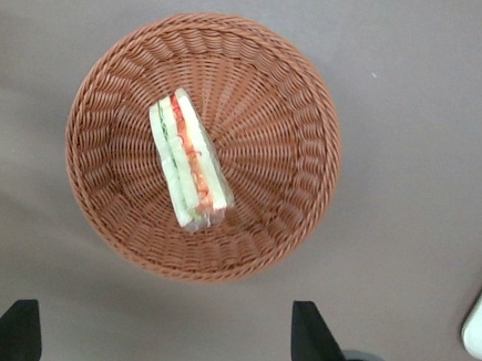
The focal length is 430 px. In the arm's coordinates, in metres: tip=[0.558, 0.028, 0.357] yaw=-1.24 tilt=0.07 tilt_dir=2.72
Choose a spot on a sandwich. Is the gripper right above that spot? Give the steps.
Sandwich: at (190, 163)
Where the gripper would land: (199, 167)
Gap right in the image ≈ -0.009 m
Gap up in the image ≈ 0.002 m
Image right, in the arm's axes = (cos(yaw), sin(yaw)) = (cos(-1.24), sin(-1.24)) = (0.325, -0.946)
Image up, in the arm's axes = (-sin(yaw), cos(yaw)) = (0.946, 0.325)
Move = gap right × image right + gap up × image up = -0.009 × (0.325, -0.946) + 0.002 × (0.946, 0.325) = (-0.001, 0.009) m
Goal = tip + move = (0.558, 0.028) + (-0.001, 0.009) = (0.557, 0.037) m
Length of the move = √((-0.001)² + 0.009²) = 0.009 m
Lined up (within 0.02 m)? 0.009 < 0.02, so yes
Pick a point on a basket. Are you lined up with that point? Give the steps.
Basket: at (287, 98)
Where the gripper would land: (199, 167)
Gap right in the image ≈ 0.096 m
Gap up in the image ≈ 0.060 m
Image right, in the arm's axes = (cos(yaw), sin(yaw)) = (cos(-1.24), sin(-1.24)) = (0.325, -0.946)
Image up, in the arm's axes = (-sin(yaw), cos(yaw)) = (0.946, 0.325)
Move = gap right × image right + gap up × image up = 0.096 × (0.325, -0.946) + 0.060 × (0.946, 0.325) = (0.088, -0.071) m
Goal = tip + move = (0.558, 0.028) + (0.088, -0.071) = (0.646, -0.043) m
Length of the move = √(0.088² + (-0.071)²) = 0.113 m
Lined up (within 0.02 m)? 0.113 ≥ 0.02, so no
